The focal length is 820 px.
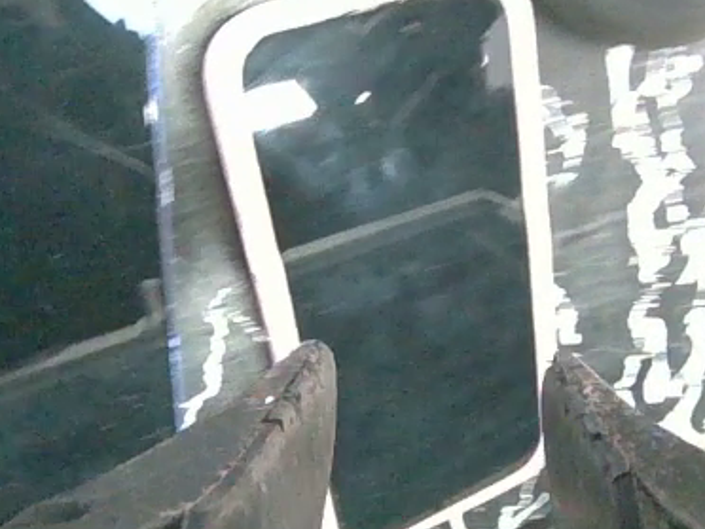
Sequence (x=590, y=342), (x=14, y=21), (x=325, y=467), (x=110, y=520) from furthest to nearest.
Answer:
(x=590, y=342) > (x=14, y=21) > (x=325, y=467) > (x=110, y=520)

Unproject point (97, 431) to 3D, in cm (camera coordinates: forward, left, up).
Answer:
(19.9, 5.9, -3.9)

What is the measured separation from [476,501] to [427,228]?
92mm

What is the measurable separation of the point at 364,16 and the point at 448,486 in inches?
5.39

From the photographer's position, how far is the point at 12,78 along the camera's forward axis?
164mm

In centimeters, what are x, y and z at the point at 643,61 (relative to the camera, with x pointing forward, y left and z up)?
(22.7, -8.4, 5.8)

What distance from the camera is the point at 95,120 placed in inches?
6.78

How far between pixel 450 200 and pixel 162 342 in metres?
0.079

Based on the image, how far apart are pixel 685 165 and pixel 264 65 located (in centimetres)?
14.1

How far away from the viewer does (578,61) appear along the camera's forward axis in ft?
0.719

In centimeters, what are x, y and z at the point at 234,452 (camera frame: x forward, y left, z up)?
(9.6, 1.3, -2.1)

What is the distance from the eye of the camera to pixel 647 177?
243 millimetres

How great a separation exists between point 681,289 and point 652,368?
0.030 m

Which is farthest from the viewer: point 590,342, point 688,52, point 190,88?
point 590,342

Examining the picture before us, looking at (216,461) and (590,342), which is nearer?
(216,461)

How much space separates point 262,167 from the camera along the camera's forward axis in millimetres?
185

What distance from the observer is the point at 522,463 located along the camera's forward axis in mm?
252

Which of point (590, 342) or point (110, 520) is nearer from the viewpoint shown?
point (110, 520)

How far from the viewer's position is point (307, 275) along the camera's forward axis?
199 millimetres

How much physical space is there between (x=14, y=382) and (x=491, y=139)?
12.5 cm

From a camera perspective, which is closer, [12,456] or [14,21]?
[14,21]

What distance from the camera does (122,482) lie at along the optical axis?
88 mm

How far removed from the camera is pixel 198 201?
0.193 m
